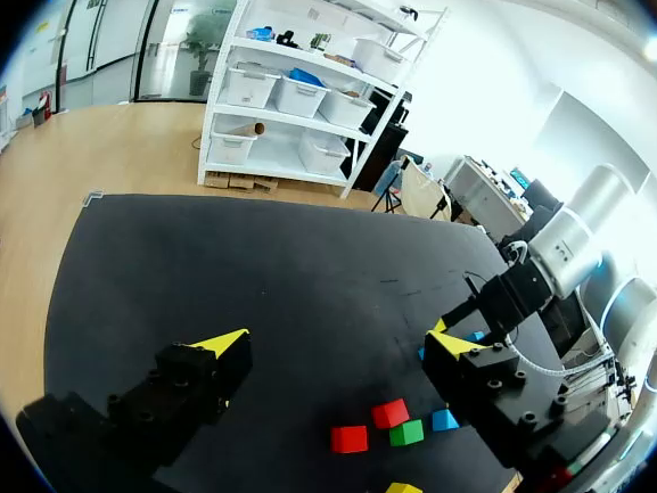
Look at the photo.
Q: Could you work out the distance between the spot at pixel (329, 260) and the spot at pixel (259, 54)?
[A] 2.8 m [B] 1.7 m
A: B
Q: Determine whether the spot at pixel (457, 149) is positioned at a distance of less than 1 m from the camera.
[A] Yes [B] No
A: B
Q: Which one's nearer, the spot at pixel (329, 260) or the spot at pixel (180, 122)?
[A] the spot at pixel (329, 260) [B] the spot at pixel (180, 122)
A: A
